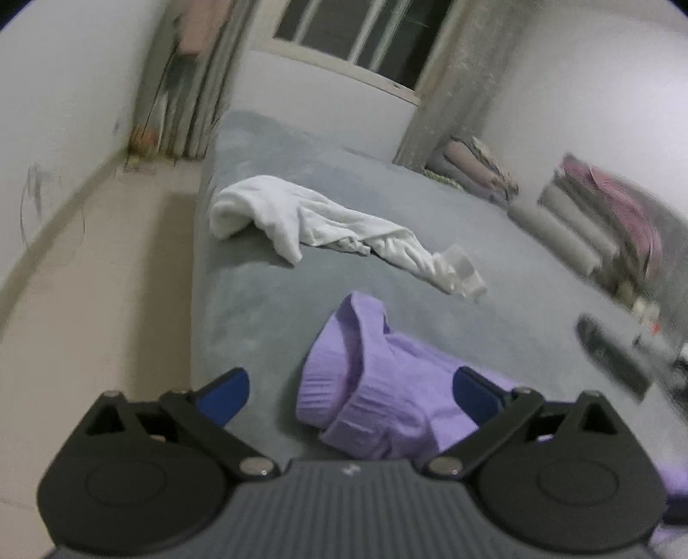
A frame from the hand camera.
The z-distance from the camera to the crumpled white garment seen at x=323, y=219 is 36 centimeters.
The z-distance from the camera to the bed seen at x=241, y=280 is 26 centimeters.
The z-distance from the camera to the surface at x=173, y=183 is 143 centimeters.
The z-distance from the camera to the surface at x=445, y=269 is 38 centimeters.
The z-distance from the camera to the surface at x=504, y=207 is 206 centimeters.
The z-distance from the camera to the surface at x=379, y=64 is 212 centimeters.
